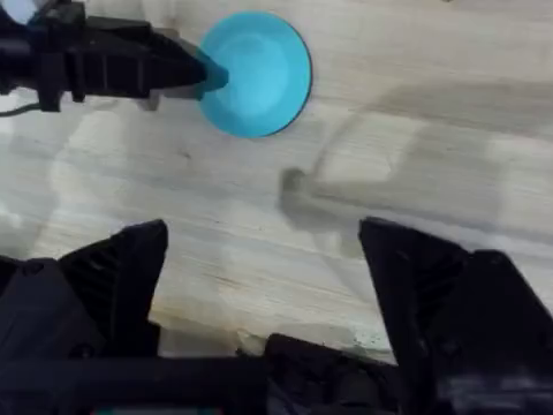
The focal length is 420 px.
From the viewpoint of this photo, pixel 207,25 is 15.8in away.
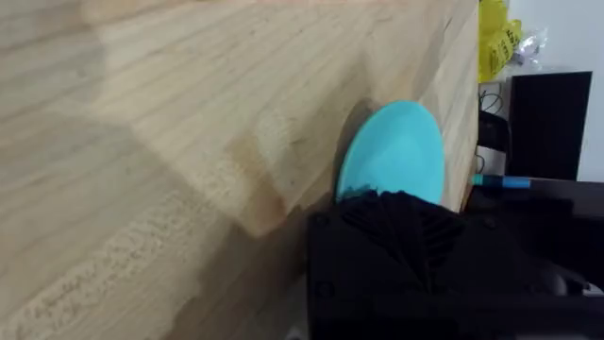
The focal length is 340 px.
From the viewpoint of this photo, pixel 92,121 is 3.2in away.
